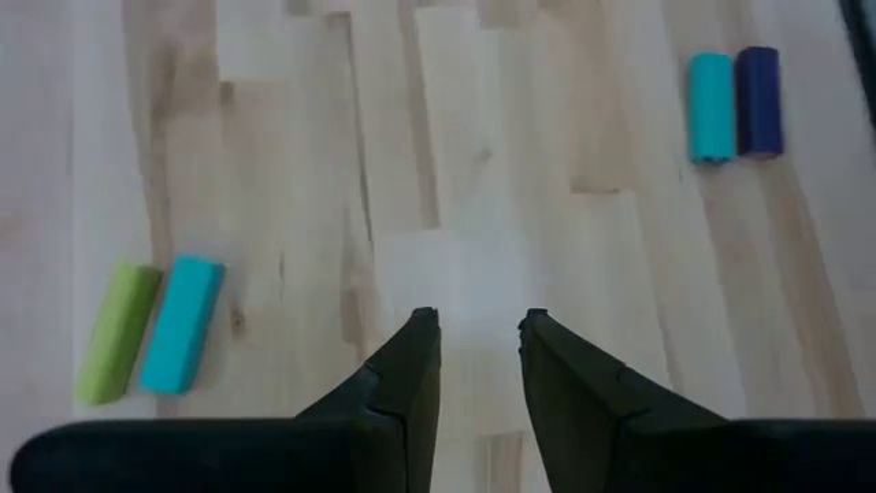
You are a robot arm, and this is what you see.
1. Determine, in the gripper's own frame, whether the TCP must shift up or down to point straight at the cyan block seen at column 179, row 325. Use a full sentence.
In the end effector's frame, pointing straight at the cyan block seen at column 179, row 325 requires the gripper to move down.
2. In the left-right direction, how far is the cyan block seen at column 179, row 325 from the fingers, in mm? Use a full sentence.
To be in line with the cyan block seen at column 179, row 325, the fingertips should slide 156 millimeters left.
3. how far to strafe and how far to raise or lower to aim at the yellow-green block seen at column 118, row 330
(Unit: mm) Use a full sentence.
You point straight at the yellow-green block seen at column 118, row 330 after moving 188 millimeters left and 68 millimeters down.
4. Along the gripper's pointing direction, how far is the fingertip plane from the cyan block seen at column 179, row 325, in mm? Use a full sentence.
To be level with the cyan block seen at column 179, row 325, the gripper must still advance 118 millimeters.
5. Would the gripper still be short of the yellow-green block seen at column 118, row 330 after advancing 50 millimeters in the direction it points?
yes
